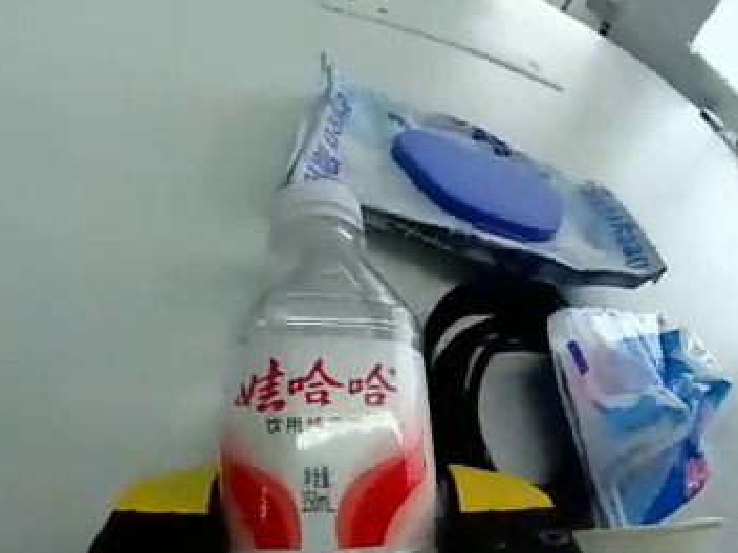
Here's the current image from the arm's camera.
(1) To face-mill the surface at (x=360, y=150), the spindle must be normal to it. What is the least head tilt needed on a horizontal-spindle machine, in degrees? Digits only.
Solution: 79
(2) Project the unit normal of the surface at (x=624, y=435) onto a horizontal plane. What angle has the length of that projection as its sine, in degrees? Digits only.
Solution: 52
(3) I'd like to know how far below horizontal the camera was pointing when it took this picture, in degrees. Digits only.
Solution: 49
